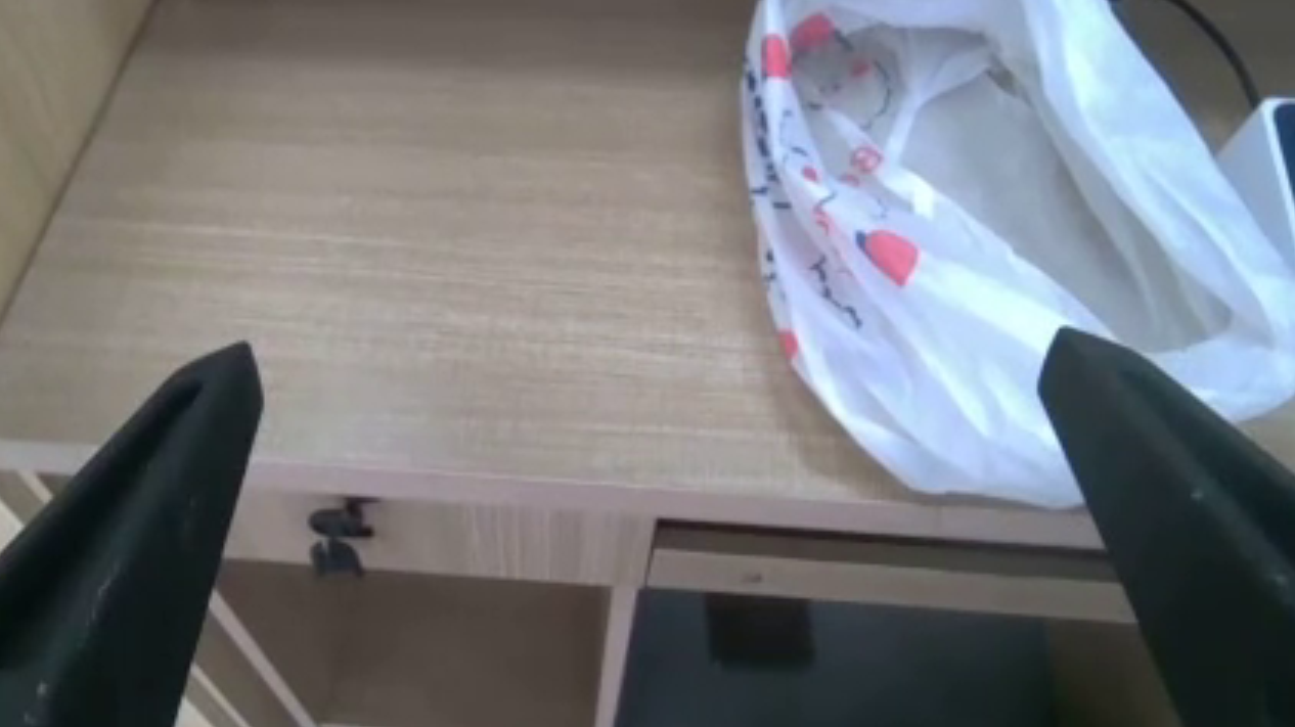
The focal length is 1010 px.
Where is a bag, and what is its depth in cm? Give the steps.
Pixel: (992, 197)
Endpoints: (780, 340), (1161, 82)
Apparent size = √((1161 − 780)² + (340 − 82)²) = 460 px
Real size ≈ 22.0 cm
Depth = focal length × real size ÷ apparent size = 1010 × 22.0 ÷ 460 = 48.3 cm
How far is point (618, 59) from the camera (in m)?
0.581
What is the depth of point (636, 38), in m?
0.593
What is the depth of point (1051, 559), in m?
0.498
